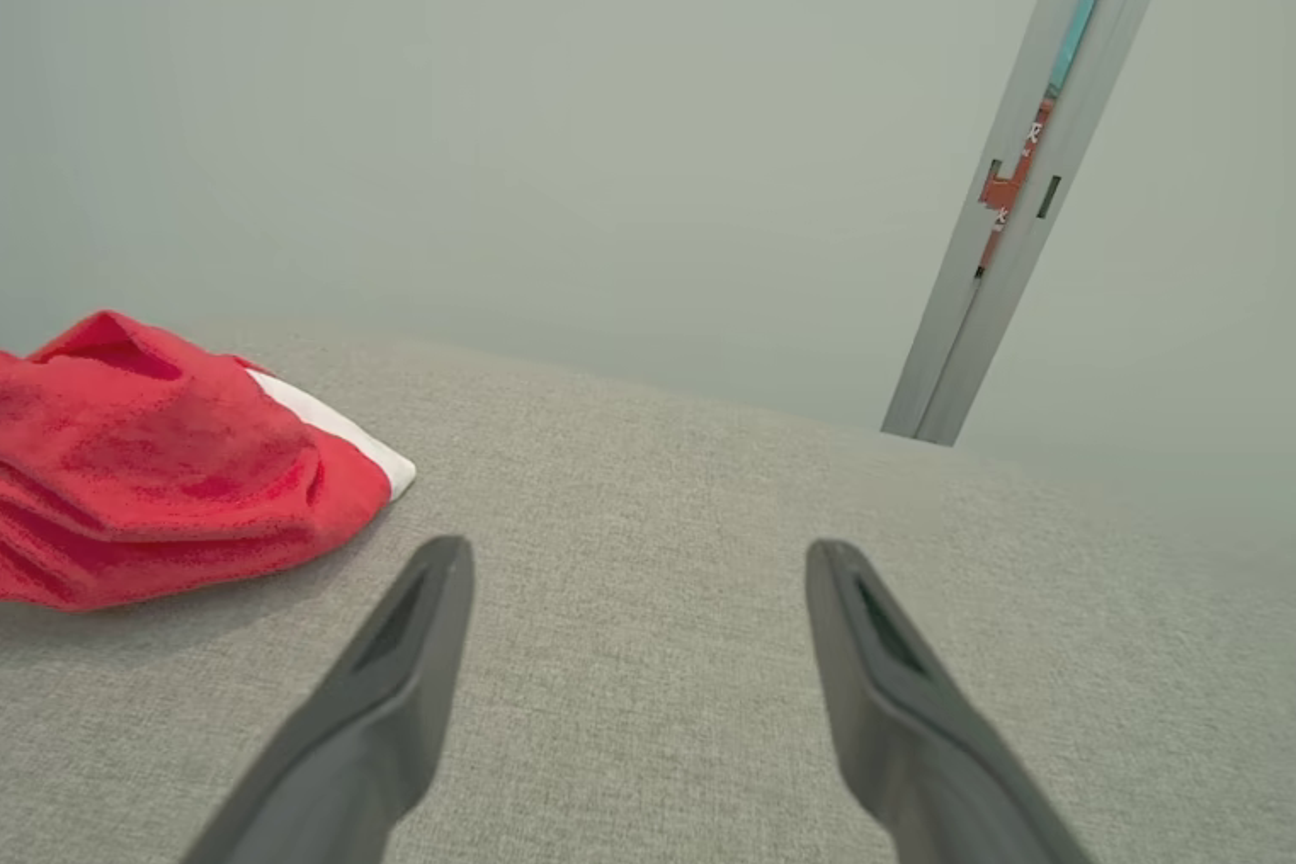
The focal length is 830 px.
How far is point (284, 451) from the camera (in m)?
0.277
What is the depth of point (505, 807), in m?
0.228
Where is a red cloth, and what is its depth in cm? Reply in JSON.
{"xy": [89, 473], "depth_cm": 22.3}
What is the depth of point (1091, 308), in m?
0.725
